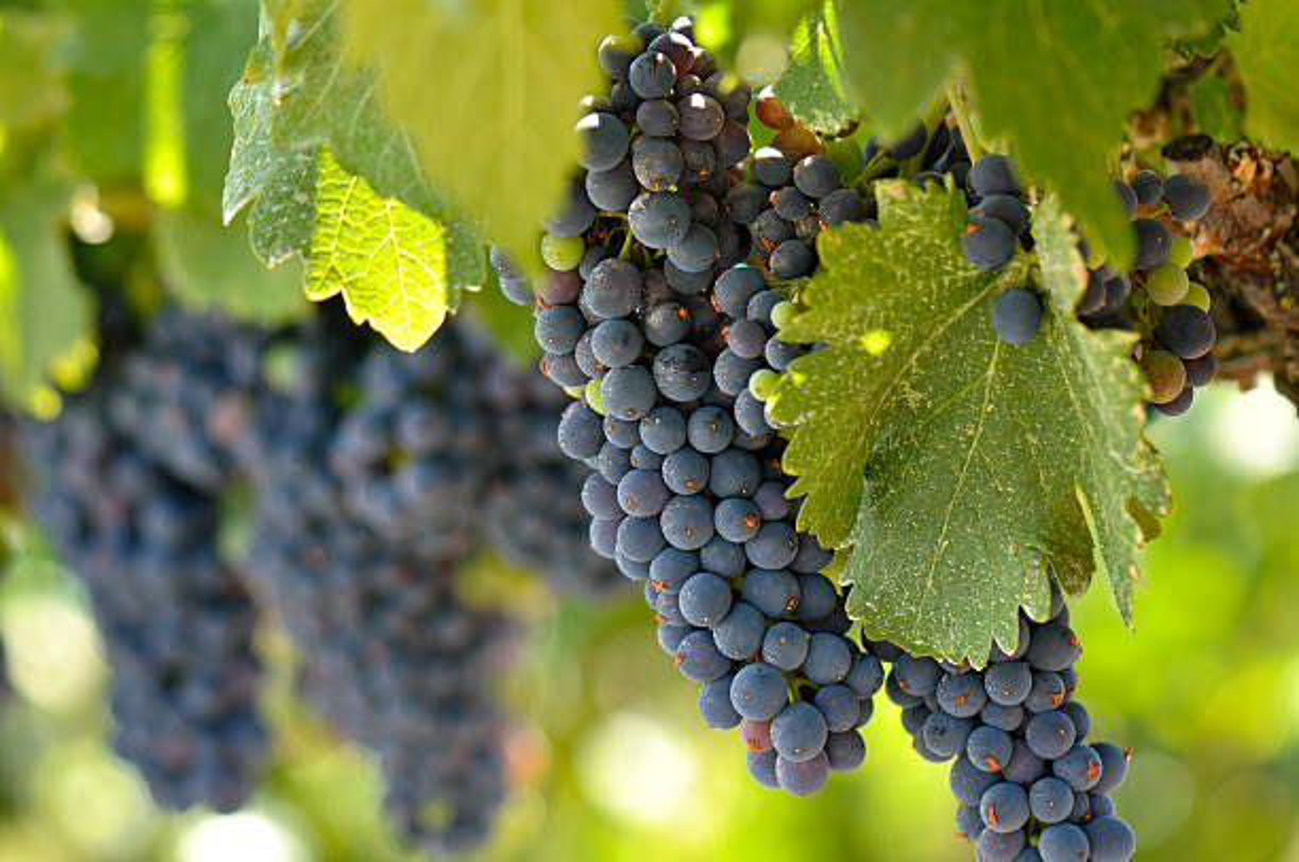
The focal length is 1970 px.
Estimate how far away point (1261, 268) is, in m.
0.56
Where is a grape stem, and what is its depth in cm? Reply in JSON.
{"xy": [964, 122], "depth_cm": 48.5}
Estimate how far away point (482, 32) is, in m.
0.39
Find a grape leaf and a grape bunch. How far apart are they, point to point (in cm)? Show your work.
Grape leaf: at (962, 429), depth ~ 48.2 cm
Grape bunch: at (690, 421), depth ~ 49.0 cm
Offset across the image ~ 6.6 cm
Depth offset = 49.0 - 48.2 = 0.8 cm
Total distance = sqrt(offset across the image**2 + depth offset**2) = sqrt(6.6**2 + 0.8**2) = 6.6 cm
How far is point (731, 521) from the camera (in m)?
0.48
